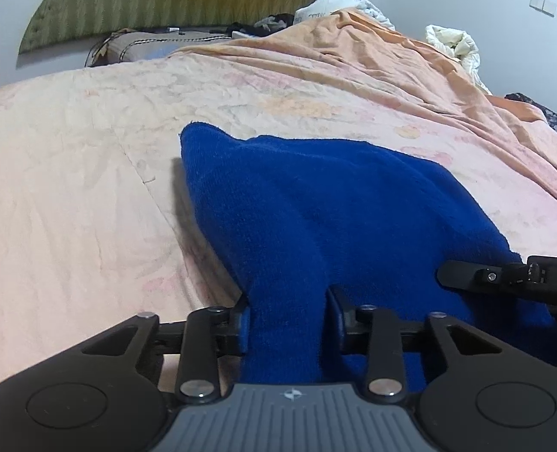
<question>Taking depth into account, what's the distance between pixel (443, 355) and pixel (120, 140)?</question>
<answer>32.6 centimetres</answer>
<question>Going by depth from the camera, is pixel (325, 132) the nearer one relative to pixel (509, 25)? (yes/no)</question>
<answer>yes</answer>
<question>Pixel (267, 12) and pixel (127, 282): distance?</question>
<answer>170.1 centimetres</answer>
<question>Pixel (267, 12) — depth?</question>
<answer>142.4 centimetres</answer>
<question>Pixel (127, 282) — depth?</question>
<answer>17.3 centimetres</answer>
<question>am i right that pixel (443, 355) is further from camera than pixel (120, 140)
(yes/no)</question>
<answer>no</answer>
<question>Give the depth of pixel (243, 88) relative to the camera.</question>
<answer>44.7 centimetres</answer>
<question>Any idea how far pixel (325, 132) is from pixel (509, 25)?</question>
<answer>190.4 centimetres</answer>
